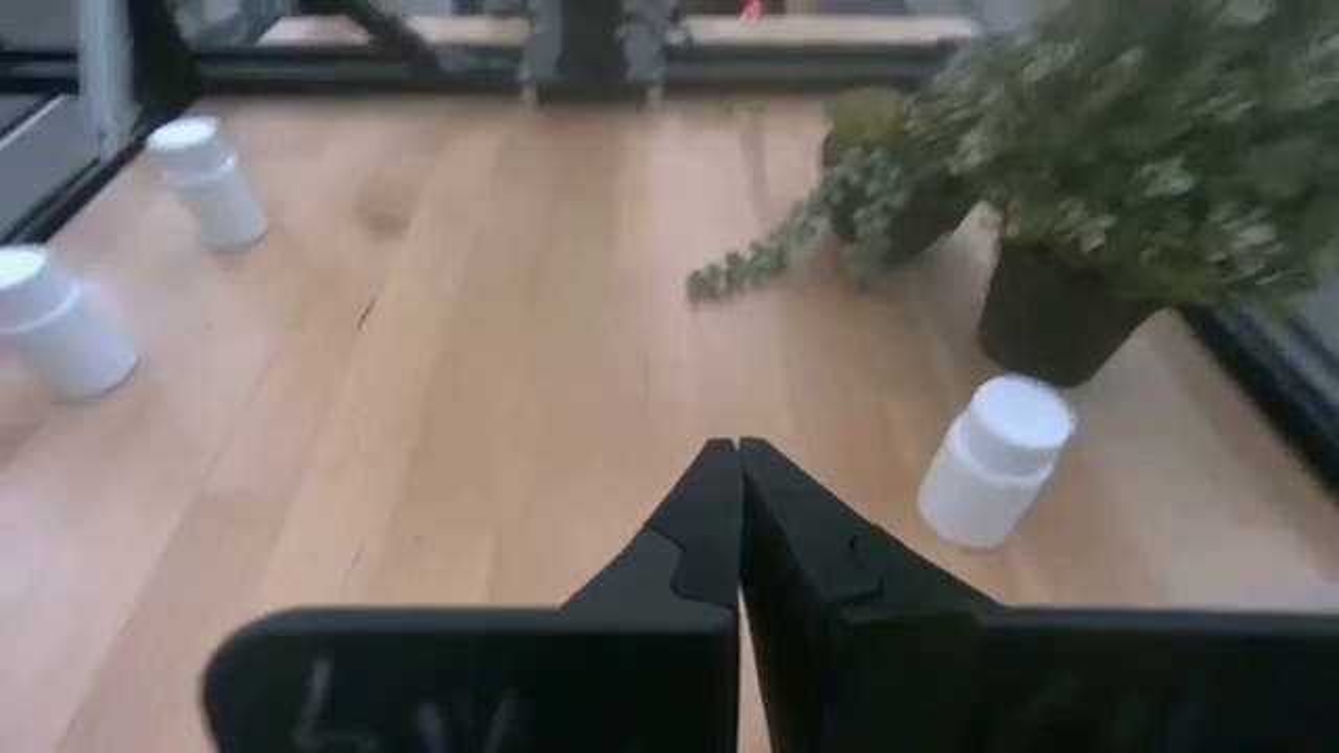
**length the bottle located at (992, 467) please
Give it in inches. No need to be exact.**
About 3 in.

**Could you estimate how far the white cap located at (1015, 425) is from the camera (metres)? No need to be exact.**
About 0.25 m.

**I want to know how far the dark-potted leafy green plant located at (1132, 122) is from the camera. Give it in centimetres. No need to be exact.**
Its depth is about 23 cm.

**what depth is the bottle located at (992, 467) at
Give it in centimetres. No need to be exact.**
Looks like 26 cm.

